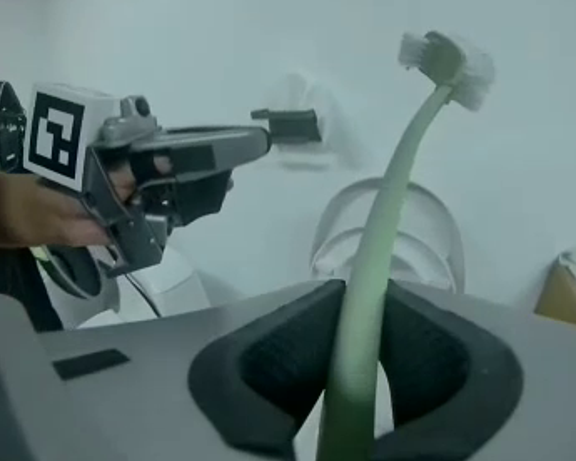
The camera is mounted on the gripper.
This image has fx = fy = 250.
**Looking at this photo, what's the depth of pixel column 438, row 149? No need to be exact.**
Roughly 0.58 m

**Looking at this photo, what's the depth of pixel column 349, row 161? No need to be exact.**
Roughly 0.71 m

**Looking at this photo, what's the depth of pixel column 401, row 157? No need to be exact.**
Roughly 0.12 m

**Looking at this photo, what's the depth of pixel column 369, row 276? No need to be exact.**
Roughly 0.10 m

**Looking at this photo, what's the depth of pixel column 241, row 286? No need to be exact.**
Roughly 1.23 m

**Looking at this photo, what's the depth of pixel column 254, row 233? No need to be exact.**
Roughly 1.03 m

